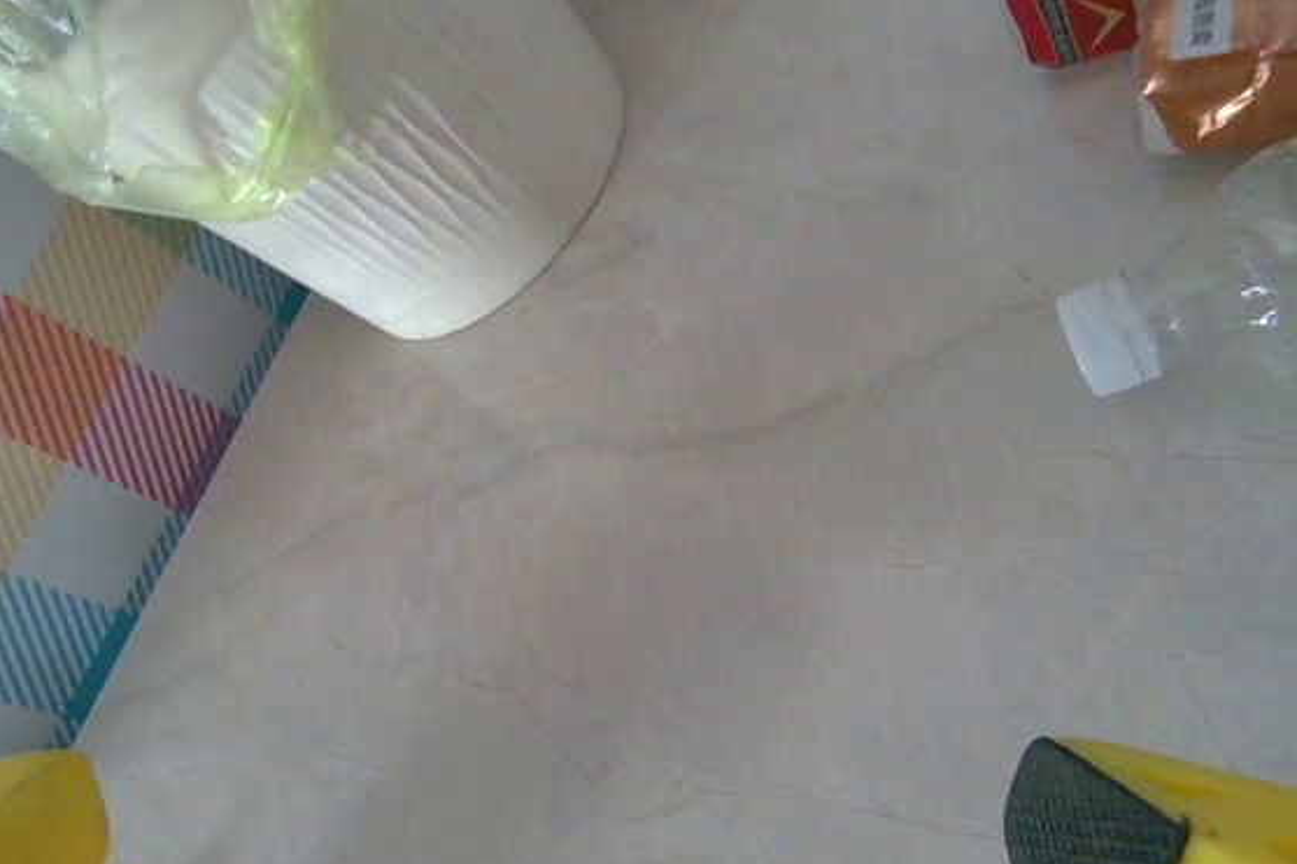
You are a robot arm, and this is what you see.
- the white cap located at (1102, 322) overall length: 0.032m.
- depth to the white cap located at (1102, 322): 0.256m.
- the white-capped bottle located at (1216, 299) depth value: 0.238m.
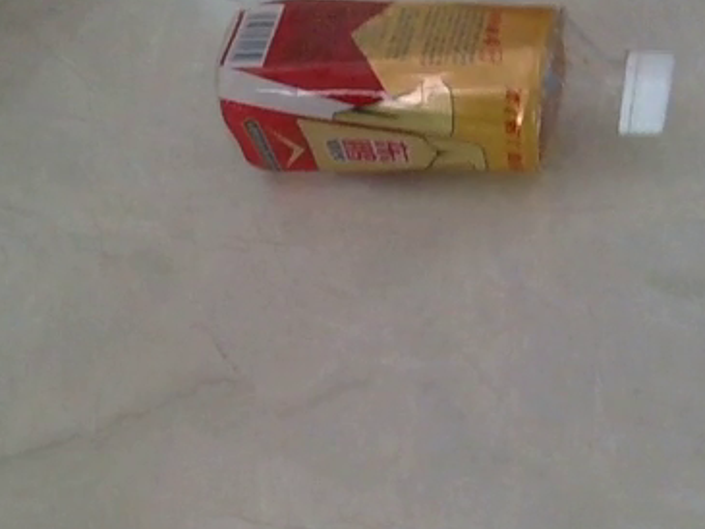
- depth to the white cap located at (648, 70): 0.282m.
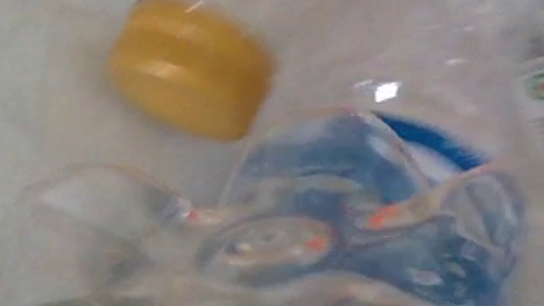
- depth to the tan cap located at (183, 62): 0.158m.
